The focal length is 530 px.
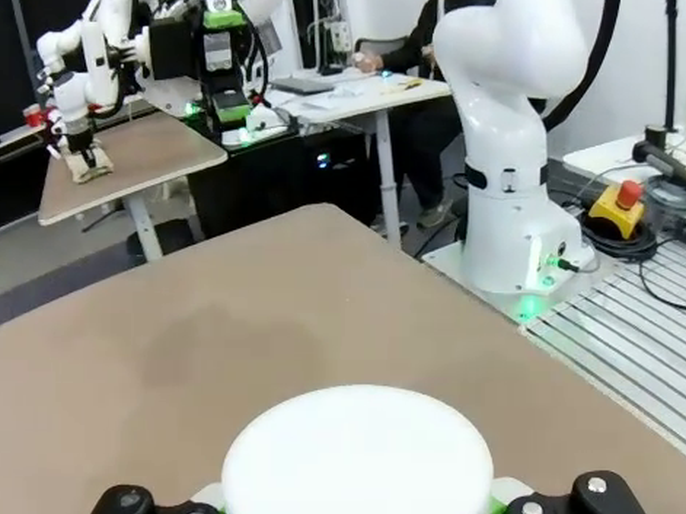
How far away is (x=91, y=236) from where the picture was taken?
3.187 metres

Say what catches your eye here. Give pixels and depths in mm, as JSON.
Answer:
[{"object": "cap", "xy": [357, 484], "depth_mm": 92}]

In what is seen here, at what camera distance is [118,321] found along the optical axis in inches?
22.99

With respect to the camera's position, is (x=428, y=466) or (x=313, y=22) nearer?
(x=428, y=466)

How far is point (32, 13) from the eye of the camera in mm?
2841

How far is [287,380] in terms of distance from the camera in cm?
45.2

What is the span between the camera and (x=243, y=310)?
1.849 ft

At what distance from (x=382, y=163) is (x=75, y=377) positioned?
61.00 inches

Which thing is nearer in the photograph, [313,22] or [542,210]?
[542,210]

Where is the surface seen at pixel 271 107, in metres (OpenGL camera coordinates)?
(-0.242, 0.508, -1.727)

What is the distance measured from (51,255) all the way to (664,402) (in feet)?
11.077

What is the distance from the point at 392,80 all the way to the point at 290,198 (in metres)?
0.645

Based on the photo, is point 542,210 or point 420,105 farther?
point 420,105

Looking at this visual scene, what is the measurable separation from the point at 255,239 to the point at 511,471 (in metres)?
0.481

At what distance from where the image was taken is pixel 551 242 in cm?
70.9

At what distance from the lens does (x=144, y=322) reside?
574 mm

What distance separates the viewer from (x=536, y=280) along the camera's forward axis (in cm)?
71.1

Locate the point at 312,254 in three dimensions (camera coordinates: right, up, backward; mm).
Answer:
(-38, 4, -650)
